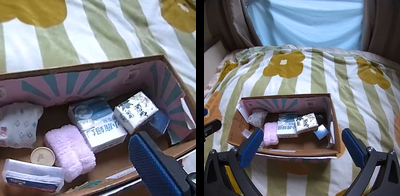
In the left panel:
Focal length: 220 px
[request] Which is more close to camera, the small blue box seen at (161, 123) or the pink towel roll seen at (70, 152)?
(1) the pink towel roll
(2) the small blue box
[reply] (1)
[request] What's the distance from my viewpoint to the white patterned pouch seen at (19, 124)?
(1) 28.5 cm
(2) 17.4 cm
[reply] (1)
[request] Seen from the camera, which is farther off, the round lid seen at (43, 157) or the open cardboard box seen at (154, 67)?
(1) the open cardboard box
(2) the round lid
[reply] (1)
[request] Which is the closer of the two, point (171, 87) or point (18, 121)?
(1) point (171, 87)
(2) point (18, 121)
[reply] (2)
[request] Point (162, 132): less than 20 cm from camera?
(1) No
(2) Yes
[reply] (1)
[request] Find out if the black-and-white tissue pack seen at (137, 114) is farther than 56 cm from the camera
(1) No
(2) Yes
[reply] (1)
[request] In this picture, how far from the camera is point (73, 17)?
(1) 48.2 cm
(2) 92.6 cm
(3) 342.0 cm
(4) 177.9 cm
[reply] (1)
